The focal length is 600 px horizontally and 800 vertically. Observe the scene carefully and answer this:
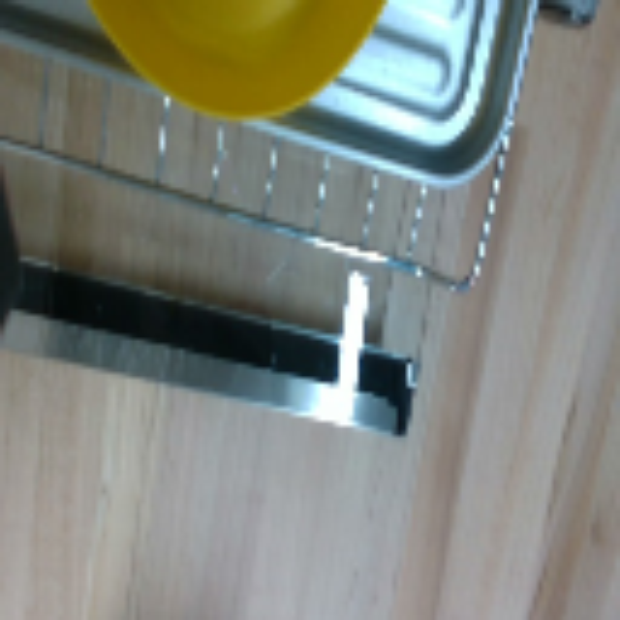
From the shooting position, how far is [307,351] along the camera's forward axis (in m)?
0.319

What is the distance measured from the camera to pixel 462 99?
26.7 centimetres

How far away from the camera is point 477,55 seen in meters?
0.264

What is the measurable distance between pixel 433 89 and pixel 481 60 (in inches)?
0.90

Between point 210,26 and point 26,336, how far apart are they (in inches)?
6.12

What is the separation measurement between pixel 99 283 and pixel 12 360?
0.054 meters

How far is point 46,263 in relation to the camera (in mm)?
296

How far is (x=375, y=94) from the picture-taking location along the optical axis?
0.262 m

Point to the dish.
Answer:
[234,50]

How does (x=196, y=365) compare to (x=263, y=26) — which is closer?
(x=263, y=26)

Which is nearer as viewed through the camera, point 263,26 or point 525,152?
point 263,26

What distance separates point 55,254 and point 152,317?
0.169 feet

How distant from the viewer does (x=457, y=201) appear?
0.305m

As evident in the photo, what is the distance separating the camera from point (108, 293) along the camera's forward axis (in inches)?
11.86

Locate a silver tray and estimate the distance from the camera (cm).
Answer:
[423, 104], 26.5 cm

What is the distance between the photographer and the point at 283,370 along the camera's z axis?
31.9 centimetres

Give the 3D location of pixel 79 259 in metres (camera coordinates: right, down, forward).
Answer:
(-0.115, -0.018, 0.299)

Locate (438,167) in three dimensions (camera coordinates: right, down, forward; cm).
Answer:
(5.6, -4.6, 26.3)
